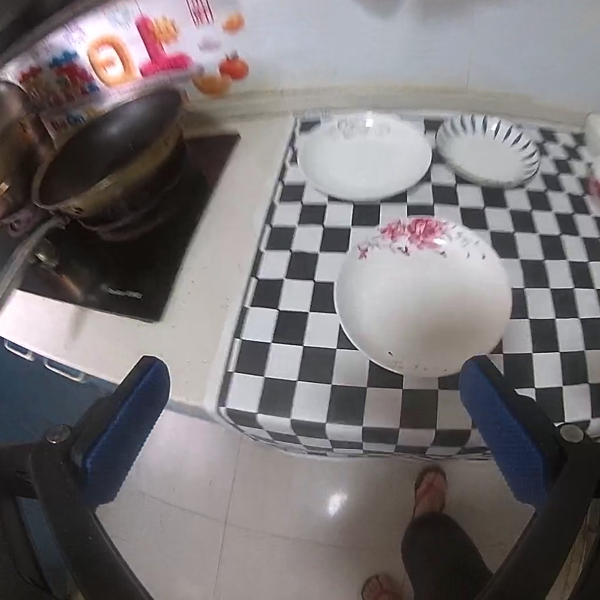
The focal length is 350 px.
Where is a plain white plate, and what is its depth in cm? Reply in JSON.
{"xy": [364, 162], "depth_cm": 54.5}
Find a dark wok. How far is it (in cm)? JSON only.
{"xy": [112, 151], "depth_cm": 55.8}
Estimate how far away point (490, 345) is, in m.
0.338
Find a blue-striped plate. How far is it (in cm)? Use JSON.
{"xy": [487, 148], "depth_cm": 52.2}
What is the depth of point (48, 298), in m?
0.487
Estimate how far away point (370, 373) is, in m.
0.357
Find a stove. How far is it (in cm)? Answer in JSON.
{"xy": [120, 242], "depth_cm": 52.8}
